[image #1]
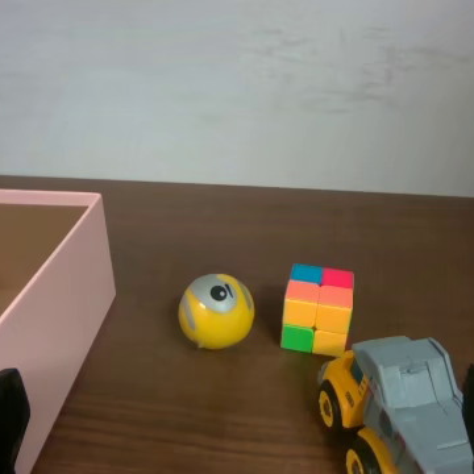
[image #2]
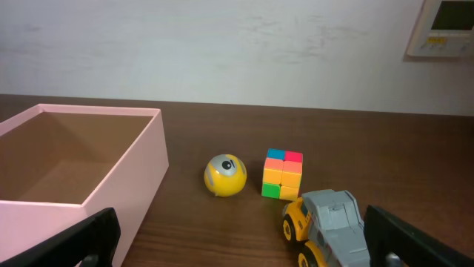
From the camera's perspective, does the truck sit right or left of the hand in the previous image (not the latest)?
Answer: Right.
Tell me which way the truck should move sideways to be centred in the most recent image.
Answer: Left.
